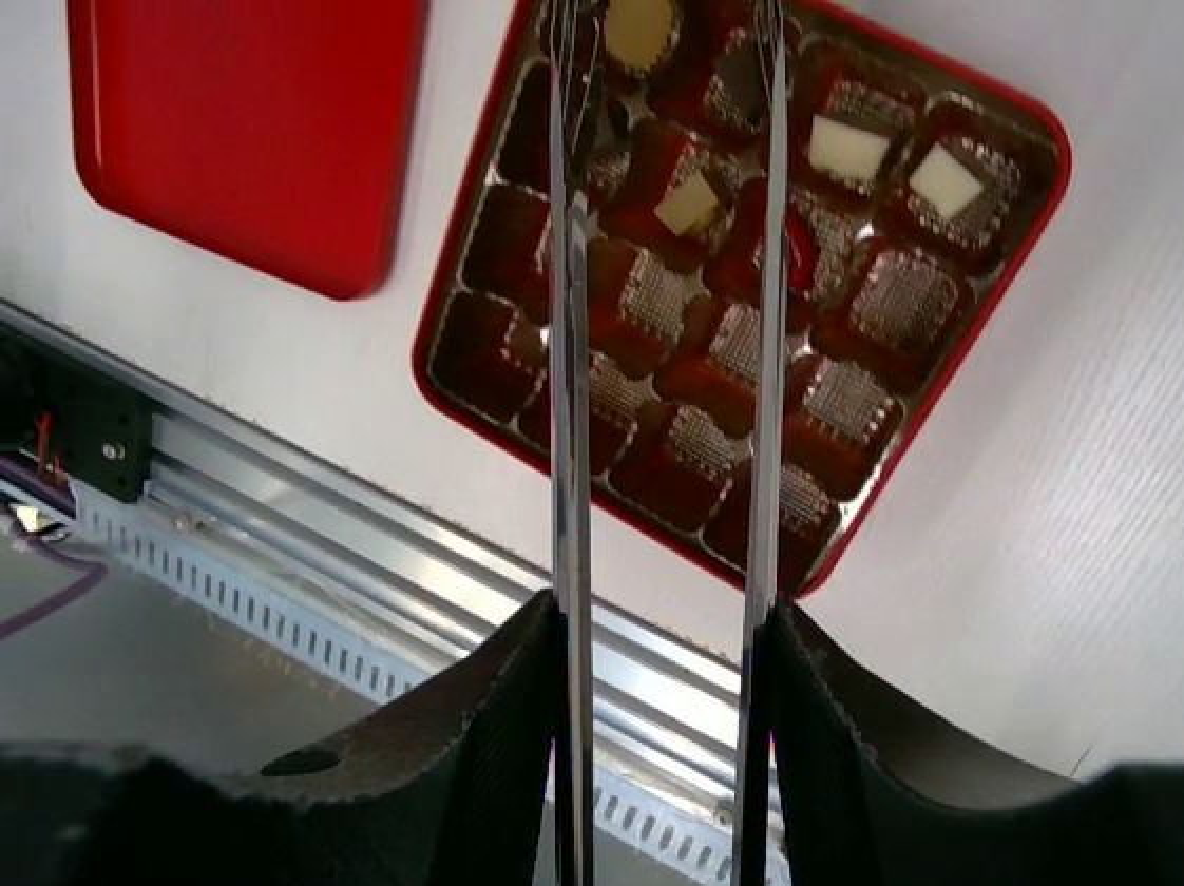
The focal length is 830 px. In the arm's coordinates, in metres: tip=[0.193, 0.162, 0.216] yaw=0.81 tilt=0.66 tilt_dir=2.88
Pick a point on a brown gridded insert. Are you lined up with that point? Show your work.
Brown gridded insert: pixel (898, 285)
Going straight down, the gripper lands at: (844, 412)
Error right in the image ≈ 0.017 m
Error up in the image ≈ 0.048 m
Image right, in the arm's axes = (cos(yaw), sin(yaw)) = (cos(0.81), sin(0.81)) = (0.689, 0.724)
Image up, in the arm's axes = (-sin(yaw), cos(yaw)) = (-0.724, 0.689)
Move = error right × image right + error up × image up = 0.017 × (0.689, 0.724) + 0.048 × (-0.724, 0.689) = (-0.023, 0.045) m
New position = tip + move = (0.193, 0.162) + (-0.023, 0.045) = (0.170, 0.207) m
Length of the move = √((-0.023)² + 0.045²) = 0.051 m
Lined up (within 0.02 m)? 0.051 ≥ 0.02, so no
